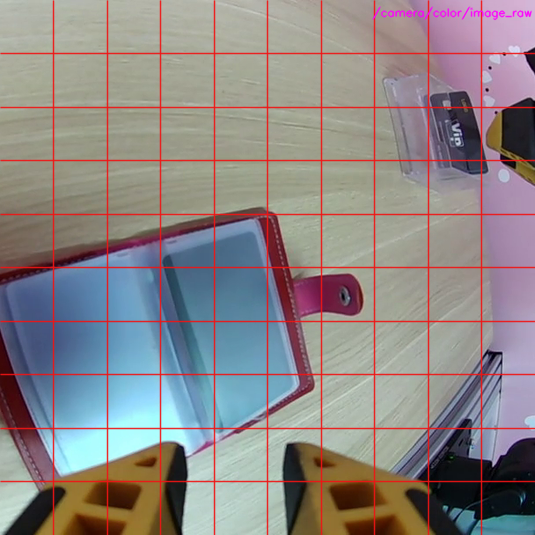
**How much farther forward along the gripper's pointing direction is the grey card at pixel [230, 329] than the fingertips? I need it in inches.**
3.3

